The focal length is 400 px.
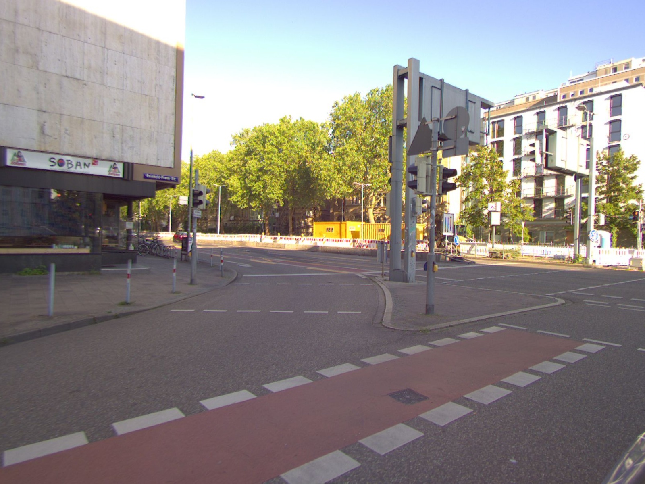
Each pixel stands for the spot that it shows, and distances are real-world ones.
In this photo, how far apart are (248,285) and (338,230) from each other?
30.0m

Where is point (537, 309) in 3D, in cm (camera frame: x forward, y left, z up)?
(851, -462, -140)

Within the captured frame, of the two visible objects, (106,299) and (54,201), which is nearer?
(106,299)

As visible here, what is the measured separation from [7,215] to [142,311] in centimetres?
671

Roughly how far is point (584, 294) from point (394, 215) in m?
5.91

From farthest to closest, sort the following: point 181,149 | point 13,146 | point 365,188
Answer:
1. point 365,188
2. point 181,149
3. point 13,146

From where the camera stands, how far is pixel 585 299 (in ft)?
32.3

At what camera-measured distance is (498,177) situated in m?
48.1

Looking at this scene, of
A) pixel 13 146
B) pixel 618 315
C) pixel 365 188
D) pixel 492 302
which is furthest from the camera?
pixel 365 188

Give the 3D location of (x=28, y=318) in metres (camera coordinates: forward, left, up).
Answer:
(6.82, 4.92, -1.23)

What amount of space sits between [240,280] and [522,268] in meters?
13.6

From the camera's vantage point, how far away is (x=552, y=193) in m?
49.4

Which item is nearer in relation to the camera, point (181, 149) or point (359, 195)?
point (181, 149)

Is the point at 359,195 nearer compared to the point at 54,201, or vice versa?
the point at 54,201

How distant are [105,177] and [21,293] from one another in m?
5.16

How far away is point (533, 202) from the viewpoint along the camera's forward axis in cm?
5169

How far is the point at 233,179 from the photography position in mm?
71260

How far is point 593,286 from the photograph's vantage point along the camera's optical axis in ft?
40.6

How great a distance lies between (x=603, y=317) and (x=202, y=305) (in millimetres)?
8083

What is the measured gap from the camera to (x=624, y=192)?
40.4 metres

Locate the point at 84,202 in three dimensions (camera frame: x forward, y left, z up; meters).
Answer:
(13.27, 7.82, 1.24)

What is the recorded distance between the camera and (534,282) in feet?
43.5

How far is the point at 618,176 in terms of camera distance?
39.1 meters
